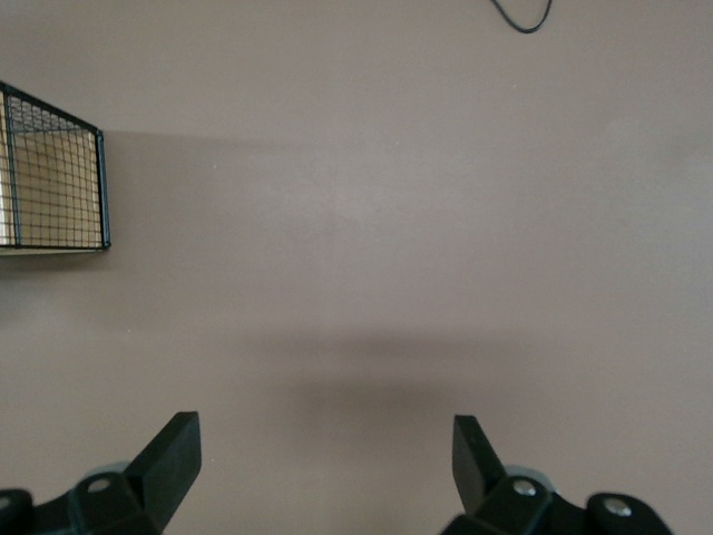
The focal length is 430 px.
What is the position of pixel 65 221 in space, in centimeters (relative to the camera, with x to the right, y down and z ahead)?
(-37.3, -6.1, 54.1)

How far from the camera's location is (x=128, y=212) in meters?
0.561

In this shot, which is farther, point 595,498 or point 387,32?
point 387,32

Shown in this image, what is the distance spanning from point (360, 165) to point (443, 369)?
28.5 cm

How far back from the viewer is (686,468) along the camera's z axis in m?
0.560

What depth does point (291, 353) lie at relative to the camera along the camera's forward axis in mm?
565

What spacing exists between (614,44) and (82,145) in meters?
0.683

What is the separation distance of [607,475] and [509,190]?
1.302 ft

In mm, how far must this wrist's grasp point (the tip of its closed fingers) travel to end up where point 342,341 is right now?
400

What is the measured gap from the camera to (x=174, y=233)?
56.1cm

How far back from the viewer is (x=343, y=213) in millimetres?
555

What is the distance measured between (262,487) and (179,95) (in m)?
0.527

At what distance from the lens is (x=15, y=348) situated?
22.60 inches

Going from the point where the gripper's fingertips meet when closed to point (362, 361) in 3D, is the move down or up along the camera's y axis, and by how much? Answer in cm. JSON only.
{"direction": "down", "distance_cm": 6.1}

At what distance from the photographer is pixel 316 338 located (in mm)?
563

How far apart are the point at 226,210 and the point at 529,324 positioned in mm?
419

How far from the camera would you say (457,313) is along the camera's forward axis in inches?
21.93

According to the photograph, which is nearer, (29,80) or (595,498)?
(595,498)

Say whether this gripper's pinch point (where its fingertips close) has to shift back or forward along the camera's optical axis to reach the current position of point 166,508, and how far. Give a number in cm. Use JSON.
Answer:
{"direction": "back", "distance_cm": 4.0}

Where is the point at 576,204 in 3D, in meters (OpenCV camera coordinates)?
(0.277, -0.083, 0.547)

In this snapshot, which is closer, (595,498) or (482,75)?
(595,498)

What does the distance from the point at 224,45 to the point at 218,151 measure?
0.135 metres

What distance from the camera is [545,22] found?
0.537 metres

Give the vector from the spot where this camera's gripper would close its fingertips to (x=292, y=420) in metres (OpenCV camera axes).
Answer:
(-0.078, 0.141, 0.405)

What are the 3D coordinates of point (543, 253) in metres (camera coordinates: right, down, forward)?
(0.236, -0.020, 0.551)
